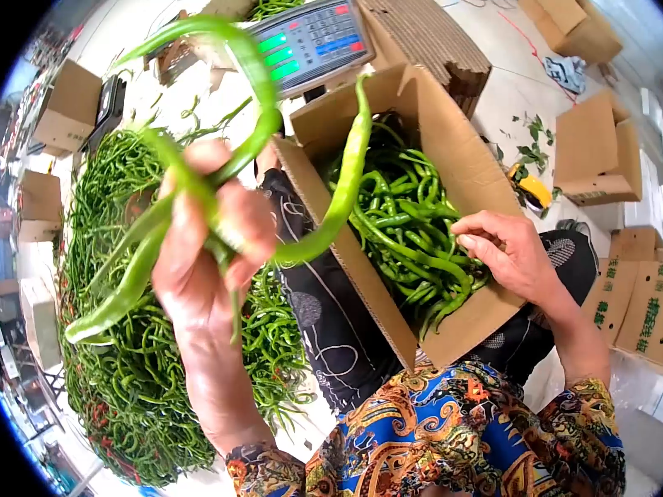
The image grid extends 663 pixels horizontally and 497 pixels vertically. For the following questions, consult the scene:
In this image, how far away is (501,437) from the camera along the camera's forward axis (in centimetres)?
16.3

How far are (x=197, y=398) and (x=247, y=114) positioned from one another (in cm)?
75.4

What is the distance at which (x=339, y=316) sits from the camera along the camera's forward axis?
0.334m

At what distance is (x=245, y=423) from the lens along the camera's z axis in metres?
0.228

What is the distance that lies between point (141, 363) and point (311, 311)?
562 millimetres

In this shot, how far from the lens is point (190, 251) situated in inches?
4.63

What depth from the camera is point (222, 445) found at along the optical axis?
224mm

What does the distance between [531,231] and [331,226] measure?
19.4cm

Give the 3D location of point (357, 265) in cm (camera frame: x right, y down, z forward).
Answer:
(3.6, 2.3, 34.7)

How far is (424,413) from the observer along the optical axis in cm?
26.4

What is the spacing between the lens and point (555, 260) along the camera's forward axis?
263mm

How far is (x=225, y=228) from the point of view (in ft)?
0.360

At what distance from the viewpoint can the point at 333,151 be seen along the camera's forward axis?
1.346 ft

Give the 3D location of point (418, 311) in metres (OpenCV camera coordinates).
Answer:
(0.146, 0.108, 0.405)

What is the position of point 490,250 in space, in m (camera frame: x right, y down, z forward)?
(0.160, 0.002, 0.222)

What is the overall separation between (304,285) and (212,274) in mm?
179
